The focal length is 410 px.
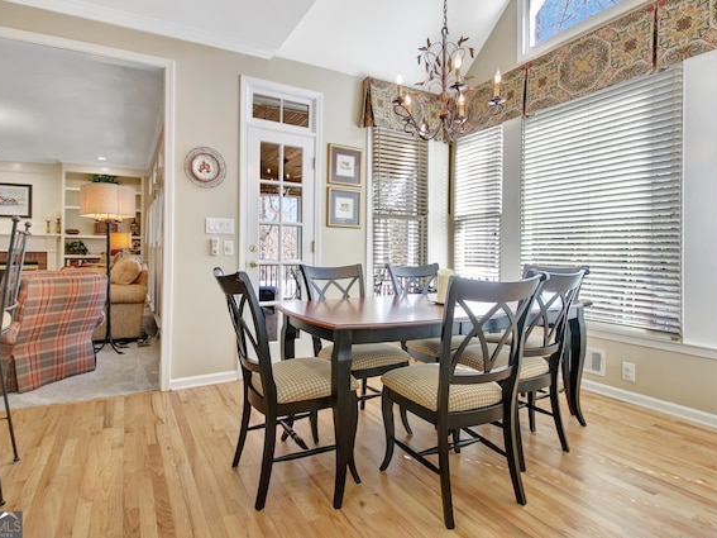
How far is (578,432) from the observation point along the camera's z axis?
246cm

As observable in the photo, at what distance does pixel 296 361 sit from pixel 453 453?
97 centimetres

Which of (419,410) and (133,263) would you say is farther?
(133,263)

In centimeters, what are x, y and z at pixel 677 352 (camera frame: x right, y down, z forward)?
(202, 53, 270)

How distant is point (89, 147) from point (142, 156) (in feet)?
2.57

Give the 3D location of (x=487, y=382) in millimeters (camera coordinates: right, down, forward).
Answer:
(524, 465, 1705)

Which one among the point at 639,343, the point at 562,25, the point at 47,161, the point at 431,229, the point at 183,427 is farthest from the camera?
the point at 47,161

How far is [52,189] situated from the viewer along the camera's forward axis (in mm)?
7519

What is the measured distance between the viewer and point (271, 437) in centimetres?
165

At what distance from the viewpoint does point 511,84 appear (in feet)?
11.8

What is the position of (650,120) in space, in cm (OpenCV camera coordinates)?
(196, -99, 284)

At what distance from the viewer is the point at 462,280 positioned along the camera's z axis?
147 cm

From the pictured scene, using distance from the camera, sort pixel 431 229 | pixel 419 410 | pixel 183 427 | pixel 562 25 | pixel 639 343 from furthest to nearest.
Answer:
pixel 431 229 > pixel 562 25 > pixel 639 343 > pixel 183 427 > pixel 419 410

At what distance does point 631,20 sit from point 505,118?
1062mm

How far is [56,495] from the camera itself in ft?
5.60

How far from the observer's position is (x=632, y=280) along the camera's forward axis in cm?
294

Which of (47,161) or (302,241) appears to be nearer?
(302,241)

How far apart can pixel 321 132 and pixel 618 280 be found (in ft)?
8.72

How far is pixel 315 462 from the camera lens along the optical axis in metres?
2.05

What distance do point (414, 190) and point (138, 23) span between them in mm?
2717

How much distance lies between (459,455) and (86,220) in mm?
8183

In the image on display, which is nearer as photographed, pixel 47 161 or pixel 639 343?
pixel 639 343

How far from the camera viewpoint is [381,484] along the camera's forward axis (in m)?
1.87
